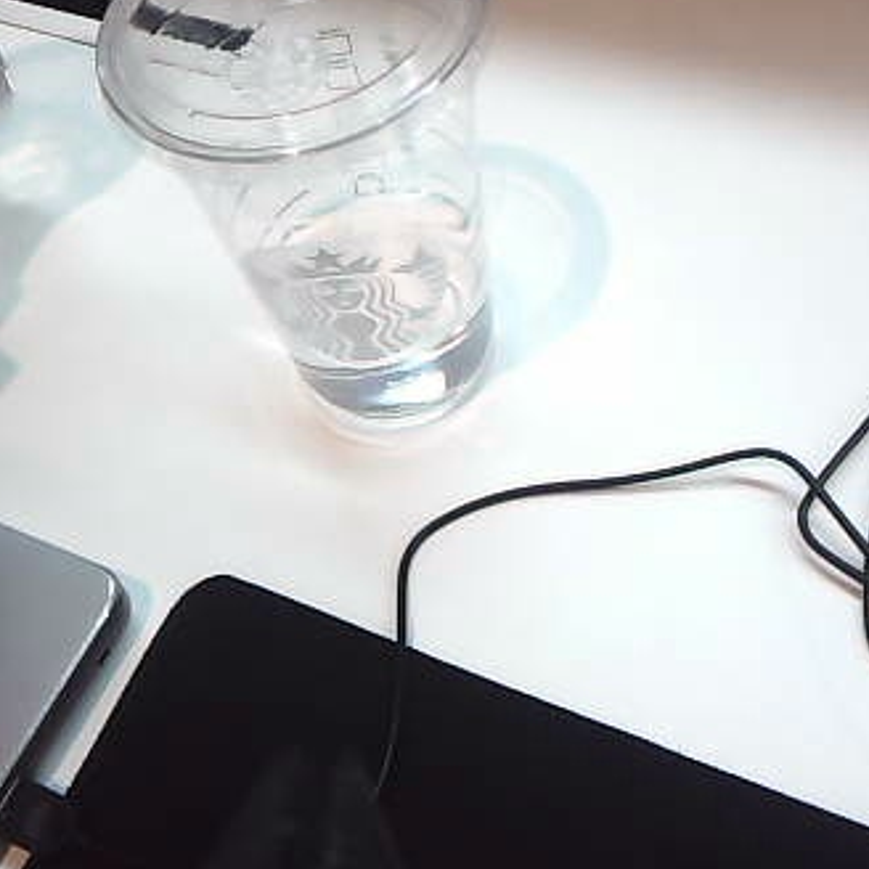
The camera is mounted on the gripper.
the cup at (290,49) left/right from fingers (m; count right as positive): -0.03
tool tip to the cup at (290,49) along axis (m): 0.22
